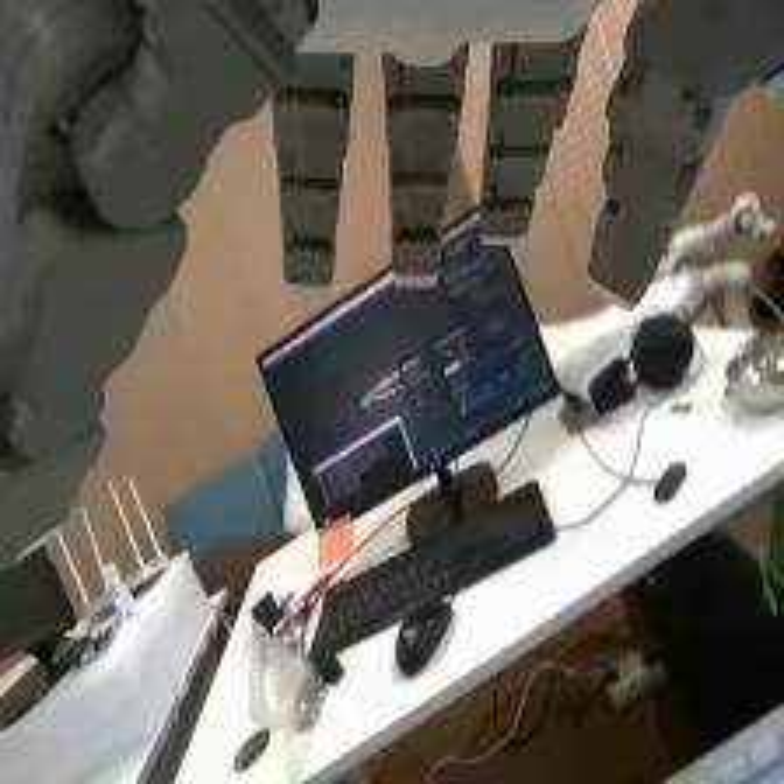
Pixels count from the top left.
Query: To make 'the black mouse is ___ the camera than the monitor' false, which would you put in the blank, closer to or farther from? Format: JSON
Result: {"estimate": "farther from"}
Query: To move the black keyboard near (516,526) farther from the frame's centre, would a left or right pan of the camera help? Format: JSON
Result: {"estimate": "left"}
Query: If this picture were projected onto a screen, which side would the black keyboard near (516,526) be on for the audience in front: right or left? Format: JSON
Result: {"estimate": "right"}
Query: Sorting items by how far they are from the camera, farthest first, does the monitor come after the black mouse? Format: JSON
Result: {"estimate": "no"}
